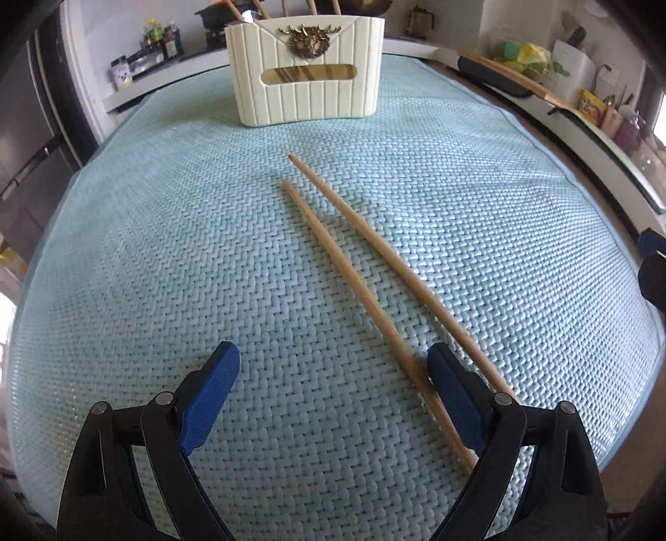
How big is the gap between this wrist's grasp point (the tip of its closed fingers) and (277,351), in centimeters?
2.8

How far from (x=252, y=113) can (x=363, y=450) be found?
30.3 centimetres

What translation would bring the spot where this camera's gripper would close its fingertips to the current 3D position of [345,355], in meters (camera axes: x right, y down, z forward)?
(0.007, 0.003, -0.013)

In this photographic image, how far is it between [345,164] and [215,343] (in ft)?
0.534

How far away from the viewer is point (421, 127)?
0.247 meters

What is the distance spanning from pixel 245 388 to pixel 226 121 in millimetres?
302

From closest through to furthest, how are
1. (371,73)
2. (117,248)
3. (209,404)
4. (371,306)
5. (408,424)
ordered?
(209,404) → (408,424) → (371,306) → (117,248) → (371,73)

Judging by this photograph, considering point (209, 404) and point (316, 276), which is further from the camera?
point (316, 276)

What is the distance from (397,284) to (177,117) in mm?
405

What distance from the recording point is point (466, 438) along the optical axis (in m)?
0.065

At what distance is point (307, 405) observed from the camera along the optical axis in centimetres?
10.4

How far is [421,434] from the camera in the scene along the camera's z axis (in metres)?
0.095

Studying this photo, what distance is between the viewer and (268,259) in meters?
0.149

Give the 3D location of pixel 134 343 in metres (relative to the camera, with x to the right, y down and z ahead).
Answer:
(-0.118, 0.041, 0.117)

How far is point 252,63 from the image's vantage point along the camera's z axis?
17.8 cm

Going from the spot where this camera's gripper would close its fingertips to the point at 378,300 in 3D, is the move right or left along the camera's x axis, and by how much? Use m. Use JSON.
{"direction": "right", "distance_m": 0.025}

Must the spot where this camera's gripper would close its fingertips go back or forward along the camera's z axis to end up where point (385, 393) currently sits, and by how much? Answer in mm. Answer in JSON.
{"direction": "back", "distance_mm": 24}

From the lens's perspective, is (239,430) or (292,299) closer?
(239,430)

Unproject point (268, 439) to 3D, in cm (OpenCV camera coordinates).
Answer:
(-2.8, 7.2, 9.5)

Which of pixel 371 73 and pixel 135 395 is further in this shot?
pixel 371 73

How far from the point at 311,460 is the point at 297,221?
5.47 inches

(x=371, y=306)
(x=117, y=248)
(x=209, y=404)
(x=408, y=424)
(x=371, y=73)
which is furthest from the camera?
(x=371, y=73)

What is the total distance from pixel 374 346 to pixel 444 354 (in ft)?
0.116

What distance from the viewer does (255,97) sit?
0.698 ft

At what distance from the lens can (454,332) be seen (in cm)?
11.7

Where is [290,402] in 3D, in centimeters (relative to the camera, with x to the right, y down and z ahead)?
(-1.8, 5.7, 10.5)

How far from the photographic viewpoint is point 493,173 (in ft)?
0.688
